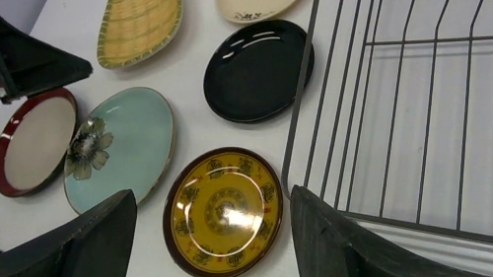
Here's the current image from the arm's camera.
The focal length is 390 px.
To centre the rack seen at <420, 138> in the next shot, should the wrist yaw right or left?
Right.
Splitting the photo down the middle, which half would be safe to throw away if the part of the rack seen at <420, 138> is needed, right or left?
Left.
